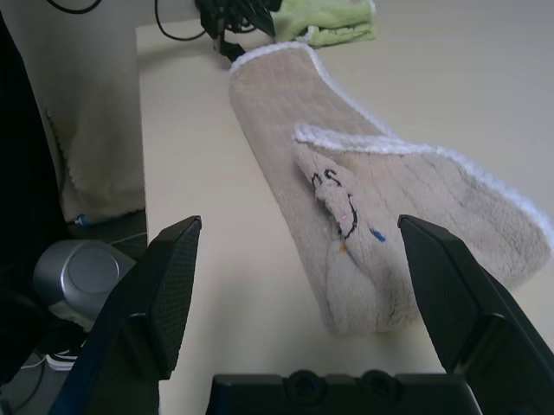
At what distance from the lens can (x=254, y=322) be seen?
0.187 m

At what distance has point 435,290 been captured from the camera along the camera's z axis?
99 mm

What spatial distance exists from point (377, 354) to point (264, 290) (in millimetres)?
70

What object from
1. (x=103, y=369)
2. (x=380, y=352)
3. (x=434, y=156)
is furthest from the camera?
(x=434, y=156)

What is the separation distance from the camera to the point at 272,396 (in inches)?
2.37

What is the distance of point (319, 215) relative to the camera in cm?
23.5

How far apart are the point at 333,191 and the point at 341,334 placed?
8.3 cm

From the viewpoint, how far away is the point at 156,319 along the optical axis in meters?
0.080

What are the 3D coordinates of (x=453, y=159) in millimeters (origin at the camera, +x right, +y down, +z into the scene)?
(124, -33, 233)

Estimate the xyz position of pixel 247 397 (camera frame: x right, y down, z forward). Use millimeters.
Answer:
(-5, 34, 60)

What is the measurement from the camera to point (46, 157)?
2.302 ft

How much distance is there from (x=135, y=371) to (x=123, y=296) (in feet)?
0.058

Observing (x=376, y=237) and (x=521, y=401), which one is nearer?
(x=521, y=401)

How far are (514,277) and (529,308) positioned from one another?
0.018m

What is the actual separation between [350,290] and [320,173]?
76mm

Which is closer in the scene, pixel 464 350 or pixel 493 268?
pixel 464 350

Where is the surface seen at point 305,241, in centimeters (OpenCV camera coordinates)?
(2.1, 2.2, 22.3)

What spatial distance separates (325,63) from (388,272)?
33.7 cm

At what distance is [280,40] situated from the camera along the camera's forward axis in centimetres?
49.4

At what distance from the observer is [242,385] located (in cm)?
6.2

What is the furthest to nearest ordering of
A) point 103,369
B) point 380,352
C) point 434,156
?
point 434,156
point 380,352
point 103,369

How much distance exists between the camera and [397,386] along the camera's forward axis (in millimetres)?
62
